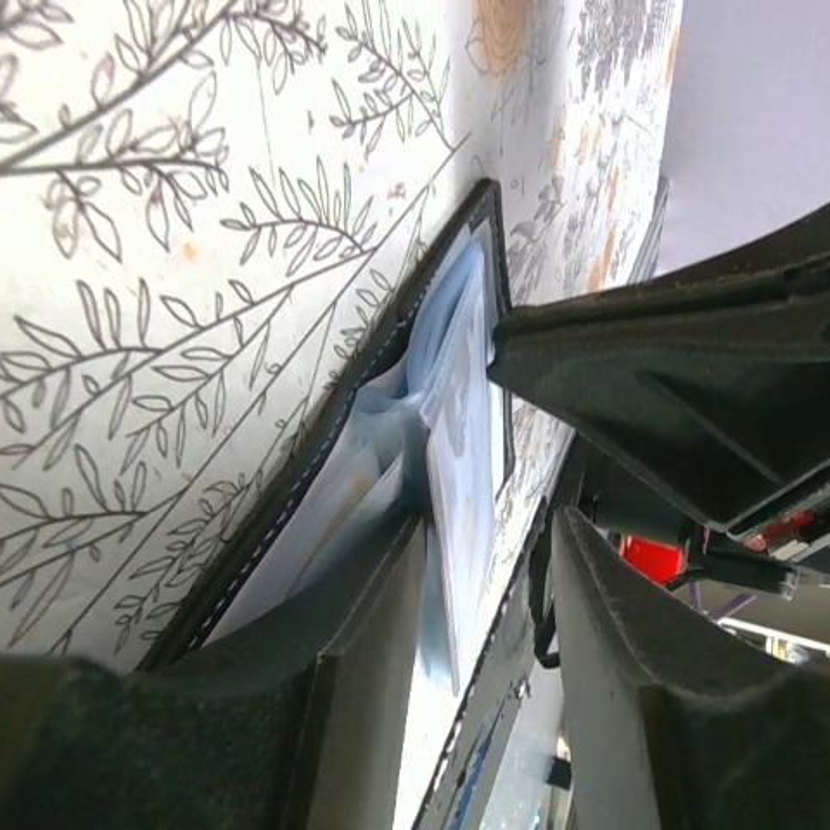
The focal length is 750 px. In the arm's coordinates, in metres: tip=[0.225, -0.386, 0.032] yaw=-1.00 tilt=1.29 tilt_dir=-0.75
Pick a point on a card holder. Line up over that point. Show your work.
Card holder: pixel (472, 223)
Spot straight below the gripper: (393, 496)
Gap right in the picture: about 0.055 m
Gap up in the picture: about 0.037 m
Picture right, in the arm's axes = (cos(yaw), sin(yaw)) = (cos(-1.00), sin(-1.00)) = (0.540, -0.841)
Picture up, in the arm's axes = (-sin(yaw), cos(yaw)) = (0.841, 0.540)
Move = gap right * picture right + gap up * picture up = 0.055 * (0.540, -0.841) + 0.037 * (0.841, 0.540) = (0.061, -0.026) m
Goal = tip + move = (0.225, -0.386) + (0.061, -0.026) = (0.286, -0.412) m
Length of the move = sqrt(0.061^2 + (-0.026)^2) = 0.066 m
Lined up before the move (within 0.02 m)? 0.066 >= 0.02, so no
